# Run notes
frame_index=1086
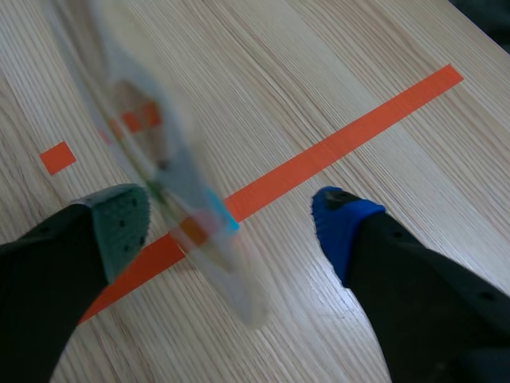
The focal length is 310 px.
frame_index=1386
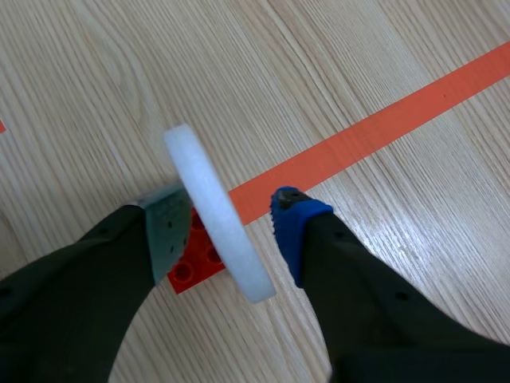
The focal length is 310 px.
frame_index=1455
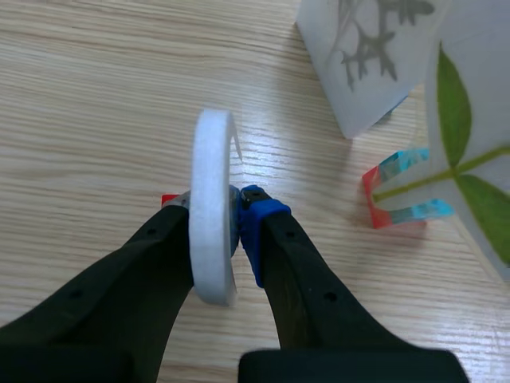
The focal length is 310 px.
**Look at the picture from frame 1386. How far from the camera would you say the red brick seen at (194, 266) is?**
5.8in.

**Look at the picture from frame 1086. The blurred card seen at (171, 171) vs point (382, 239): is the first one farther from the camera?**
Yep.

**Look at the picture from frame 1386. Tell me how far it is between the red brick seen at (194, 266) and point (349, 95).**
5.3in.

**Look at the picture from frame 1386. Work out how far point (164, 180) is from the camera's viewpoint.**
6.6in.

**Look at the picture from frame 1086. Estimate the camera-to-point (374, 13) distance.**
12.1in.

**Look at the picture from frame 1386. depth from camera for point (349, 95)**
7.5in.

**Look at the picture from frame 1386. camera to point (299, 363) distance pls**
6.2in.

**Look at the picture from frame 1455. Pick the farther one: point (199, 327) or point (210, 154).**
Point (199, 327).

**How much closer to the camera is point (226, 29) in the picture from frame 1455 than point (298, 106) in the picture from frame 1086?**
2.4in.

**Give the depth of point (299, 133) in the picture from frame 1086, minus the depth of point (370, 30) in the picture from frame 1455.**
4.7in.

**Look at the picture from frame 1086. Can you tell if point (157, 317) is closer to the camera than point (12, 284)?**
Nope.

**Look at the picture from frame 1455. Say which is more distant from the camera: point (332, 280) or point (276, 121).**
Point (276, 121).

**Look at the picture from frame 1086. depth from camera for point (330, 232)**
4.6in.

